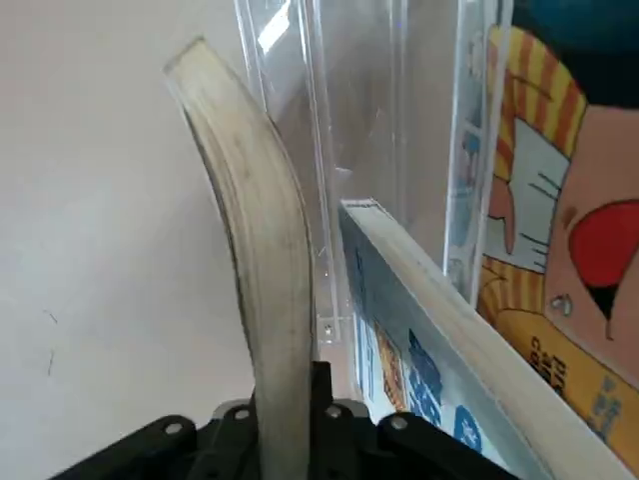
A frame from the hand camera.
Give me the depth of the book near column 267, row 299.
About 11.8 centimetres

I'd like to know which is nearer the camera: point column 162, row 60 or the comic cover near column 565, row 250.
The comic cover near column 565, row 250

Estimate the camera's range to point column 472, row 179.
About 14.6 centimetres

How far off is the comic cover near column 565, row 250 from point column 62, row 409?
About 59.0 centimetres

Is point column 343, row 440 in excess of 14 centimetres from the lens?
No

In terms of depth, which comes first from the camera: point column 313, row 161 or point column 380, row 272?
Point column 380, row 272

Need depth of point column 62, row 409 from the camera.
About 48.8 centimetres

Estimate the distance from the camera to point column 527, row 167.
About 11.6 centimetres

